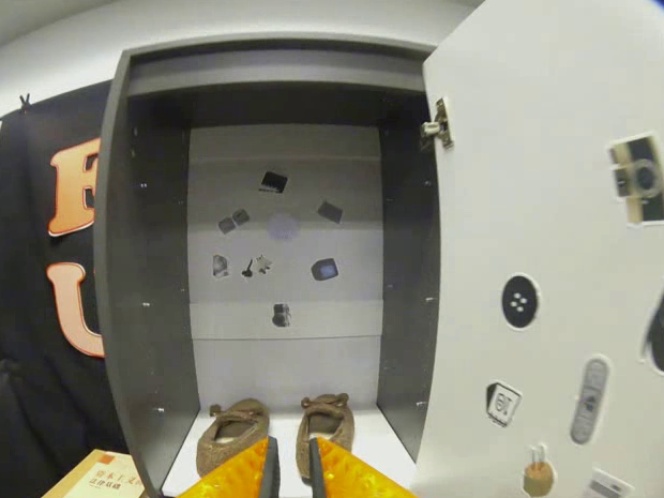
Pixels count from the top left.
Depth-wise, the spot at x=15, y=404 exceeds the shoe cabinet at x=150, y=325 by 23.8cm.
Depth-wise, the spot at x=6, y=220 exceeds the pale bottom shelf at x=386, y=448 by 23.8cm.
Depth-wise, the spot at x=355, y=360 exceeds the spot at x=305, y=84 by 28.9cm.
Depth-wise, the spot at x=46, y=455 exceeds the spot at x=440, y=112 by 30.2cm.
